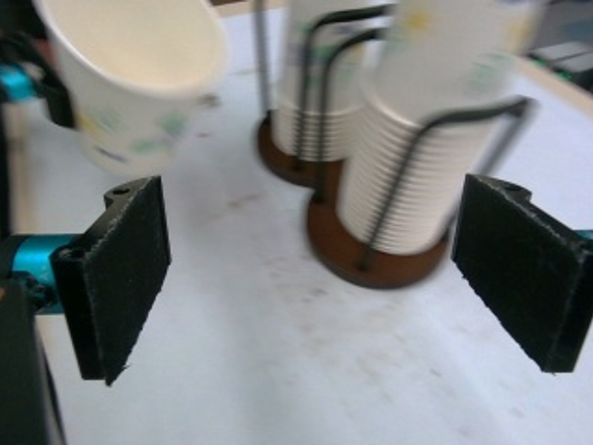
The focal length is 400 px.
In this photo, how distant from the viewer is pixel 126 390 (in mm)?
217

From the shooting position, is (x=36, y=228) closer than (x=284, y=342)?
No

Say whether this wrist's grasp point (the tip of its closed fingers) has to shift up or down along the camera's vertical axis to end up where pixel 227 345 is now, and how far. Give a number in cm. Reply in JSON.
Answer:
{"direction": "down", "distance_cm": 6.7}

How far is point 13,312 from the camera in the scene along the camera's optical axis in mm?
61

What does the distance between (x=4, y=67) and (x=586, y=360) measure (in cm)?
34.1

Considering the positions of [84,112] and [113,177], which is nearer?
[84,112]

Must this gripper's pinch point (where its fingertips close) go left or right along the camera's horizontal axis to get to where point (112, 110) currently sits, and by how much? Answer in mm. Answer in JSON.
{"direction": "left", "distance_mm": 80}

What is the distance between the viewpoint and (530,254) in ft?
0.271

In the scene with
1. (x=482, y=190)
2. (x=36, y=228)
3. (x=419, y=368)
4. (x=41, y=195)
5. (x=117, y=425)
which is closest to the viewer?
(x=482, y=190)

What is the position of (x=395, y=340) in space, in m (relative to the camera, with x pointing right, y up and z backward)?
(0.059, -0.071, -0.244)

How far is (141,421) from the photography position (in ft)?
0.680

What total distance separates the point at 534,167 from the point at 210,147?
282 millimetres

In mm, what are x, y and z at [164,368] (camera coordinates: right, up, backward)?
(-76, -83, -226)

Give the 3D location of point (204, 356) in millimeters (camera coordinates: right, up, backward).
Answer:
(-53, -78, -232)

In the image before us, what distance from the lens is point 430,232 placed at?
0.263 m

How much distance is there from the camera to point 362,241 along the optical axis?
0.276 meters

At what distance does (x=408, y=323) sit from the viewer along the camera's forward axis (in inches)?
9.92

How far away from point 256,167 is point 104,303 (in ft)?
0.893

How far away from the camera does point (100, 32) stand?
17.9 centimetres

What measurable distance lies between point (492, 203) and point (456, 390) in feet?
0.557

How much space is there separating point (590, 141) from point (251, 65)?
13.57 inches

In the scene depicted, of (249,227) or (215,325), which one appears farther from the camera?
(249,227)

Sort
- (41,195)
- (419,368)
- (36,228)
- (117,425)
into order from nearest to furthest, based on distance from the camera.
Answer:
(117,425) → (419,368) → (36,228) → (41,195)

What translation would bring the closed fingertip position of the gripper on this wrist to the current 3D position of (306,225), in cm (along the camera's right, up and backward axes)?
(0.3, 0.4, -17.4)

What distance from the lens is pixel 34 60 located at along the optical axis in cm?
17.2

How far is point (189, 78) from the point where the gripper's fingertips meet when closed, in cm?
11.6

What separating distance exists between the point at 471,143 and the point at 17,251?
197 mm
